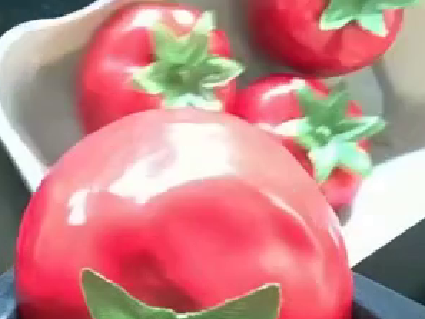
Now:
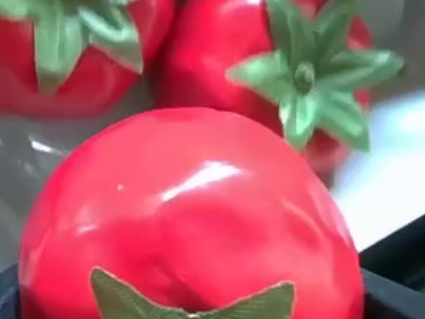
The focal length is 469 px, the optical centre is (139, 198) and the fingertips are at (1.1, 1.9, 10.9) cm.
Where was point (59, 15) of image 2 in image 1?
[176, 95]
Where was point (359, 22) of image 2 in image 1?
[354, 104]
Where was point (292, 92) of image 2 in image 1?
[316, 142]
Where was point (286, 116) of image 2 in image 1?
[314, 158]
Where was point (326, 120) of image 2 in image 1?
[341, 160]
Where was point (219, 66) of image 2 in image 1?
[269, 127]
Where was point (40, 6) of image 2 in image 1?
[166, 89]
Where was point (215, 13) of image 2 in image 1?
[263, 96]
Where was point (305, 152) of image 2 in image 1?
[326, 183]
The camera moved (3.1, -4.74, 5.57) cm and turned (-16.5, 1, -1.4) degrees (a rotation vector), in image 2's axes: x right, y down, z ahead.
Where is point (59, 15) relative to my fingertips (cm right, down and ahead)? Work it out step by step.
In image 1: (176, 95)
Lens distortion: small
Without the rotation = (176, 95) rotated by (16.5, -1, 1.4) degrees = (176, -59)
Shift in x = 176 − 59 = 117 px
Pixels from centre = 176 − 139 = 37 px
Depth = (focal length × move right − pixels from centre × move ahead) ÷ shift = (469 × 3.1 − 37 × 5.57) ÷ 117 = (1453.9 − 206.09) ÷ 117 = 1247.81 ÷ 117 = 10.7 cm
Right of the camera = (x − centre x) × depth ÷ focal length = (59 − 139) × 10.7 ÷ 469 = -1.8 cm
Down from the camera = (y − centre y) × depth ÷ focal length = (15 − 198) × 10.7 ÷ 469 = -4.2 cm
From the fingertips = (right, down, depth) − fingertips = (-1.8, -4.2, 10.7) − (1.1, 1.9, 10.9) = (-2.9, -6.1, -0.2) cm
Would the fingertips close on that exact spot? no
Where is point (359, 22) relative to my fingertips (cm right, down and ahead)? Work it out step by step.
In image 1: (354, 104)
Lens distortion: small
Without the rotation = (354, 104) rotated by (16.5, -1, 1.4) degrees = (371, -42)
Shift in y = -42 − 22 = -64 px
Pixels from centre = -42 − 198 = -240 px
Depth = (focal length × move down − pixels from centre × move ahead) ÷ shift = (469 × (-4.74) − (-240) × 5.57) ÷ (-64) = (-2223.06 − (-1336.8)) ÷ (-64) = -886.26 ÷ (-64) = 13.8 cm
Right of the camera = (x − centre x) × depth ÷ focal length = (359 − 139) × 13.8 ÷ 469 = 6.5 cm
Down from the camera = (y − centre y) × depth ÷ focal length = (22 − 198) × 13.8 ÷ 469 = -5.2 cm
From the fingertips = (right, down, depth) − fingertips = (6.5, -5.2, 13.8) − (1.1, 1.9, 10.9) = (5.4, -7.1, 2.9) cm
Would the fingertips close on that exact spot? no
